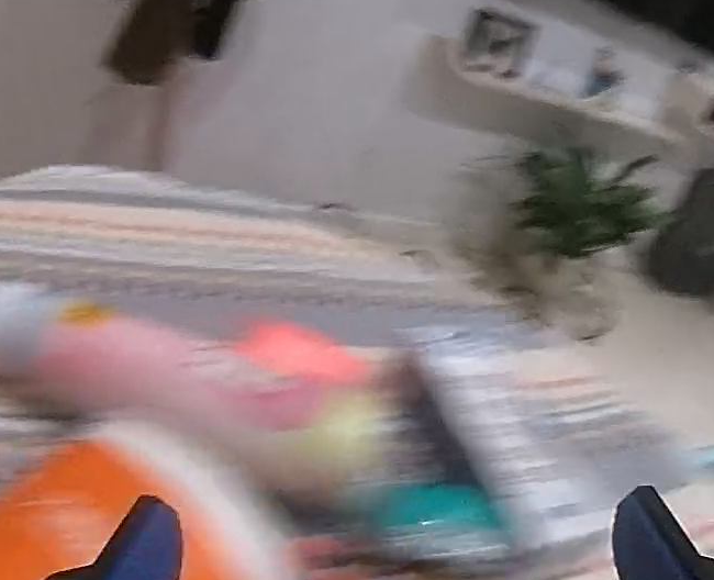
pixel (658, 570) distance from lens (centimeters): 8.7
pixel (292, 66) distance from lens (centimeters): 170.8
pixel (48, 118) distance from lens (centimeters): 159.4
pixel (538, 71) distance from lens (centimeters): 189.9
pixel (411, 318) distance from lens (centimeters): 41.1
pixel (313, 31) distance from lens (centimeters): 166.9
